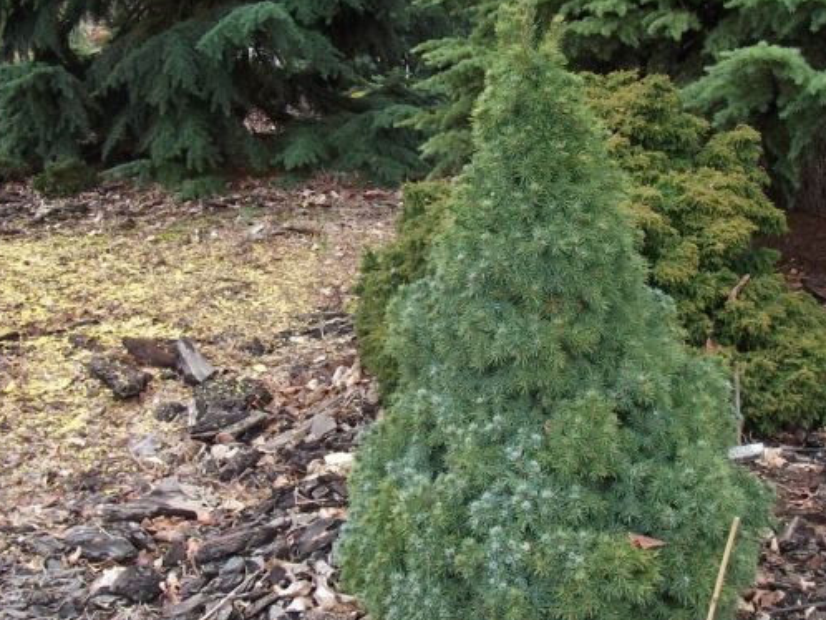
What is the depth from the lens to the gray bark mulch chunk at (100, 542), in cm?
299.4
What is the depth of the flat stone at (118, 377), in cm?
397.5
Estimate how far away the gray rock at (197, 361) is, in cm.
407.6
